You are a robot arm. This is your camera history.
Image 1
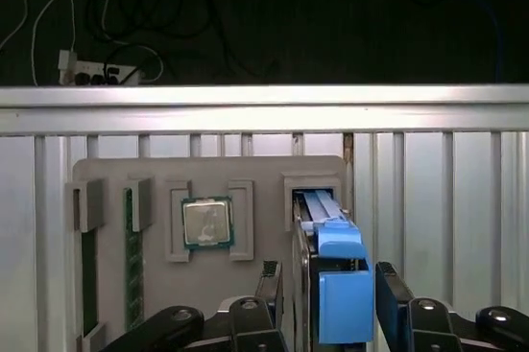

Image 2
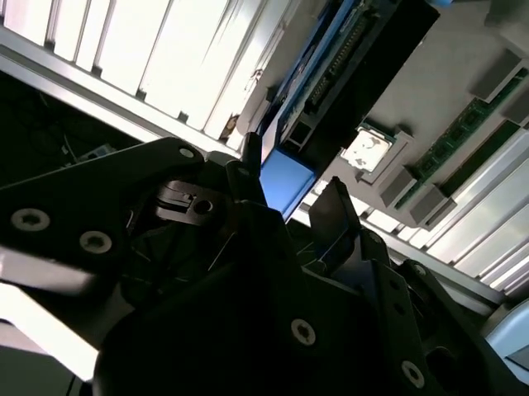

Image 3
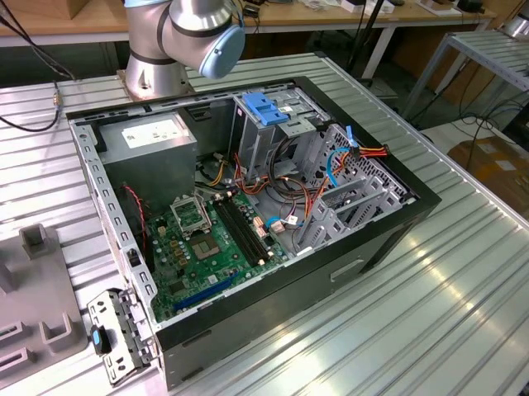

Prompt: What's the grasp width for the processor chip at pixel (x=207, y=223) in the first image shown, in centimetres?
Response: 3.5 centimeters

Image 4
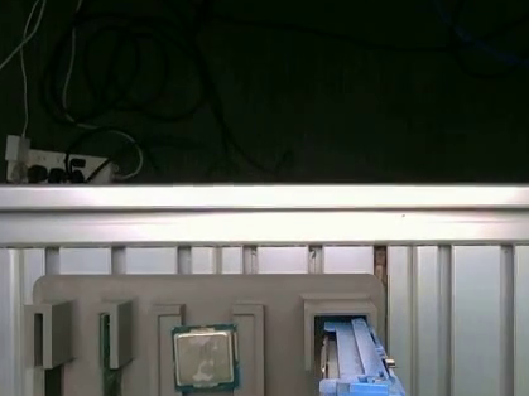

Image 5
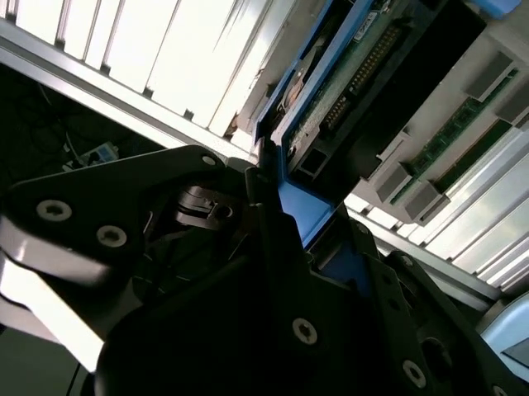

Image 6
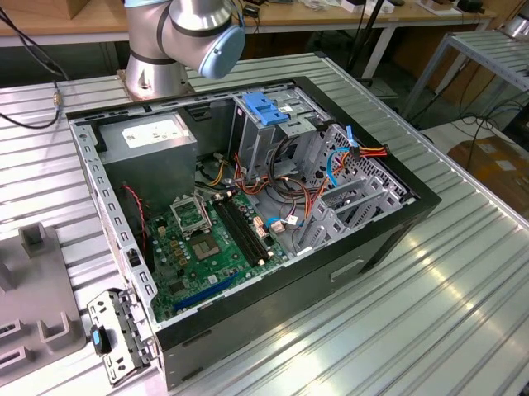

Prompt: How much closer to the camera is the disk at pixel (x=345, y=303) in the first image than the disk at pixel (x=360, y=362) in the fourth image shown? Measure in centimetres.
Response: 3.7 centimeters

